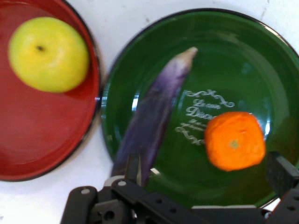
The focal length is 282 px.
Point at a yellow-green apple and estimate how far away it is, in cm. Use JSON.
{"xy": [48, 53], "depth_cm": 30.3}
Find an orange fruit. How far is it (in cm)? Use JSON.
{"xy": [234, 141], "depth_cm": 27.2}
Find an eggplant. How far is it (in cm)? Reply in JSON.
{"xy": [154, 121], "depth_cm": 28.9}
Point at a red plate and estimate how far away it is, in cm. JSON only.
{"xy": [42, 135], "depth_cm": 37.5}
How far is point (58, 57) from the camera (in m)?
0.305
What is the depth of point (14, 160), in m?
0.380
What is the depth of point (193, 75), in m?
0.332
